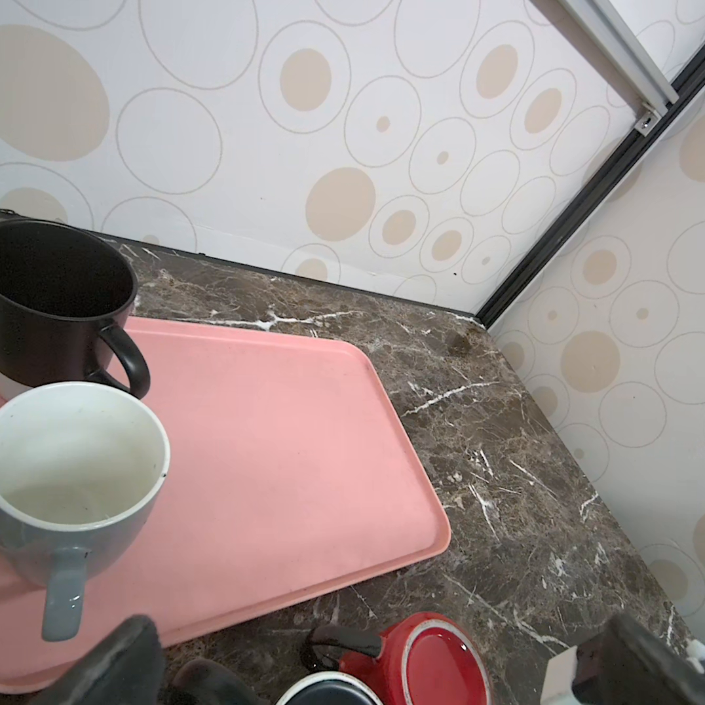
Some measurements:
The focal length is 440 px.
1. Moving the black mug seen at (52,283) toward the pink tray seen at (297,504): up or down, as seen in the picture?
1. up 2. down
2
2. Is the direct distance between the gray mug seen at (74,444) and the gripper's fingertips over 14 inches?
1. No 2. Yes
1
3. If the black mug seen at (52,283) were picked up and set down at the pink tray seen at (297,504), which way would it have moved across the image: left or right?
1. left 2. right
2
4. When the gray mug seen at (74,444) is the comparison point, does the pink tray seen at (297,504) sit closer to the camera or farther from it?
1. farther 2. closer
1
